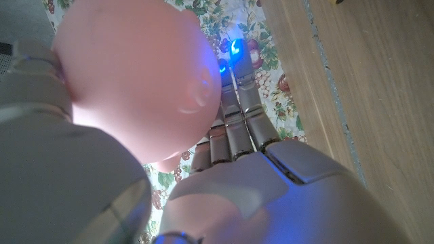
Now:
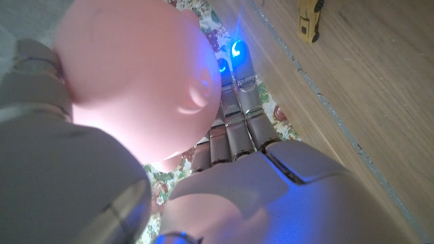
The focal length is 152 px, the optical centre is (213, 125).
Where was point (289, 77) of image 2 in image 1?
[302, 44]
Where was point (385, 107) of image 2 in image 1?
[383, 90]
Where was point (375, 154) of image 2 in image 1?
[358, 136]
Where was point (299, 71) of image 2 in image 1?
[314, 38]
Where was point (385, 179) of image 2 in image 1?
[359, 160]
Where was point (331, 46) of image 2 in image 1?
[355, 12]
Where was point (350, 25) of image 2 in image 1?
out of view
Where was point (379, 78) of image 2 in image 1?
[388, 58]
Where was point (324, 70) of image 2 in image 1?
[339, 41]
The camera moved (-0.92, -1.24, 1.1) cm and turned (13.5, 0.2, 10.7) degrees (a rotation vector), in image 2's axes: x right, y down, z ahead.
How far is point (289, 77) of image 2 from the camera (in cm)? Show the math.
Match in image 1: (302, 44)
Lens distortion: small, but non-square pixels can throw off triangulation
Depth by eye ≈ 36.3 cm
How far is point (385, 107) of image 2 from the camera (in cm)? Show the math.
Match in image 1: (383, 90)
Lens distortion: small
With the camera's turn undone = (383, 90) rotated by (-13.5, -0.2, -10.7) degrees = (368, 97)
Disparity in x = 368 − 385 = -17 px
Pixels from centre = 368 − 213 = 155 px
Depth = (focal length × move right − pixels from centre × move ahead) / disparity = (152 × (-0.92) − 155 × 1.1) / (-17) = (-139.84 − 170.5) / (-17) = -310.34 / (-17) = 18.3 cm
